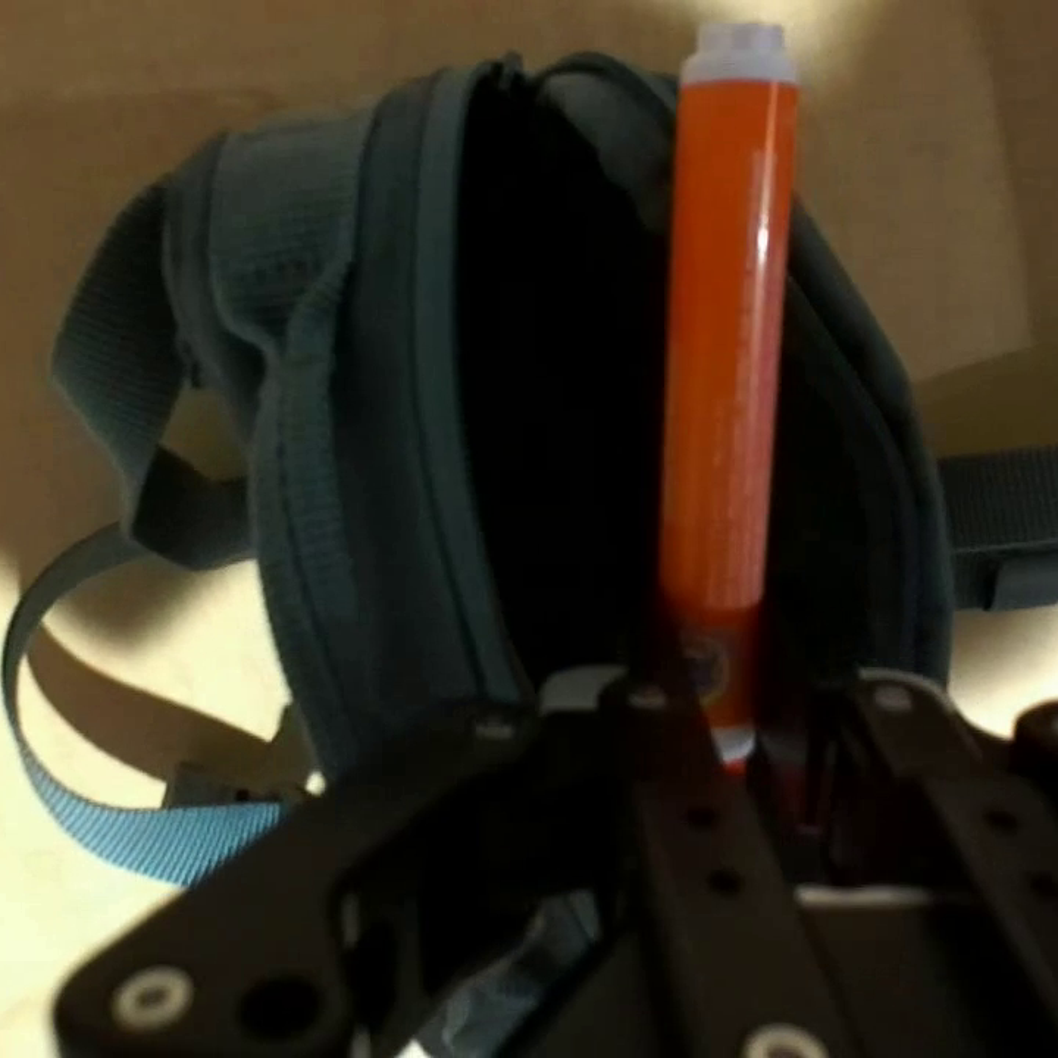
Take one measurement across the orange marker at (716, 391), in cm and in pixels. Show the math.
Physical span ~ 1.5 cm
Endpoints: (665, 389), (774, 395)
Span in pixels = sqrt((774 - 665)**2 + (395 - 389)**2) = 109 px
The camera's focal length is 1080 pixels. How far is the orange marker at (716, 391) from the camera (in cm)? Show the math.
Depth = focal length * physical span / span in pixels = 1080 * 1.5 / 109 = 14.9 cm
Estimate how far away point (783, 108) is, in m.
0.137
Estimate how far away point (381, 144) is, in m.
0.165
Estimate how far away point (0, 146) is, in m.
0.278
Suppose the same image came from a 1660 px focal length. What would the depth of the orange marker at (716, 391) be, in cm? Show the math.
Depth = focal length * physical span / span in pixels = 1660 * 1.5 / 109 = 22.8 cm
